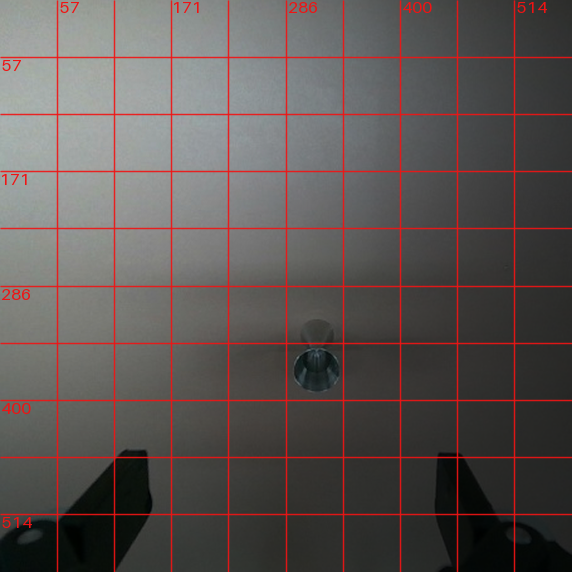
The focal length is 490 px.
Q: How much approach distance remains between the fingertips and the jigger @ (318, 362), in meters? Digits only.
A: 0.338
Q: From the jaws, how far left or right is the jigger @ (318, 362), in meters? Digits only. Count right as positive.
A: 0.002
